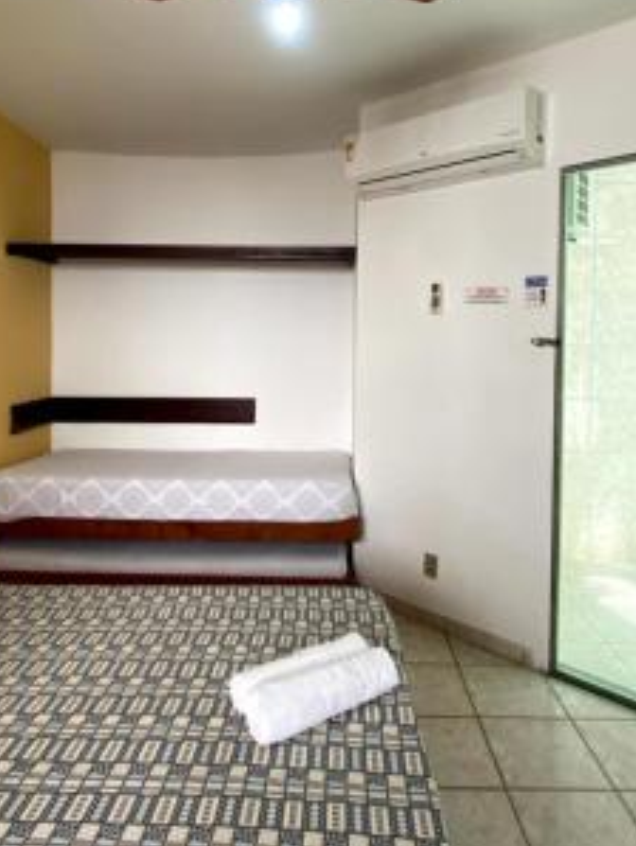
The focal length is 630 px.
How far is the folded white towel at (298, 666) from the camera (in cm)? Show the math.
Opposite edges: (228, 697), (357, 632)
True size ≈ 34.5 cm
Size in pixels = √((357 - 228)² + (697 - 632)²) = 144 px
Depth = focal length × true size / size in pixels = 630 × 34.5 / 144 = 150.9 cm
